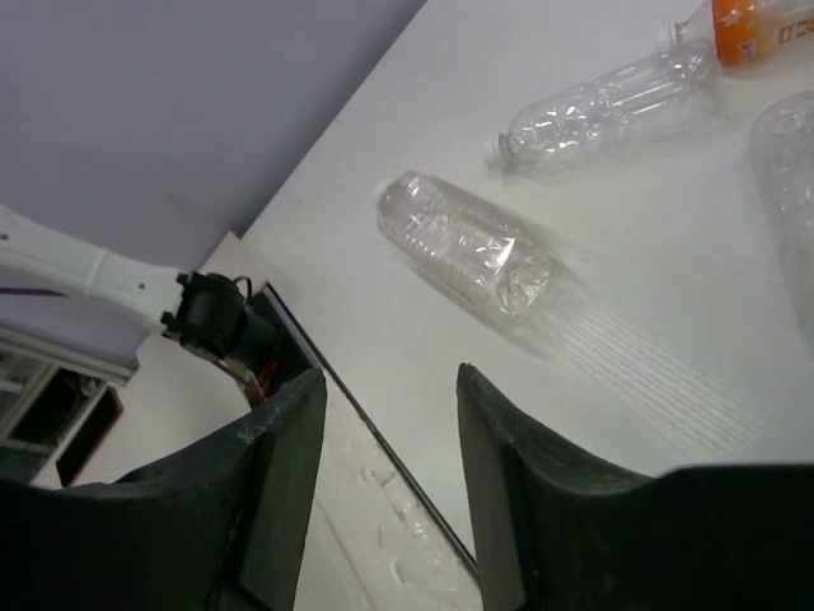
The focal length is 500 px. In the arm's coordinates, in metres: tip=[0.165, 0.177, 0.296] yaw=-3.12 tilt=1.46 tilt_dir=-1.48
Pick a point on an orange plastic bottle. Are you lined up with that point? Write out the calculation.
Orange plastic bottle: pixel (747, 31)
Going straight down, the gripper lands at: (629, 514)
Offset right in the image ≈ 0.183 m
Offset up in the image ≈ 0.327 m
Image right, in the arm's axes = (cos(yaw), sin(yaw)) = (cos(-3.12), sin(-3.12)) = (-1.000, -0.022)
Image up, in the arm's axes = (-sin(yaw), cos(yaw)) = (0.022, -1.000)
Move = offset right * image right + offset up * image up = 0.183 * (-1.000, -0.022) + 0.327 * (0.022, -1.000) = (-0.176, -0.331) m
New position = tip + move = (0.165, 0.177) + (-0.176, -0.331) = (-0.011, -0.154) m
Distance to move = sqrt((-0.176)^2 + (-0.331)^2) = 0.375 m
Lined up (within 0.02 m)? 0.375 >= 0.02, so no
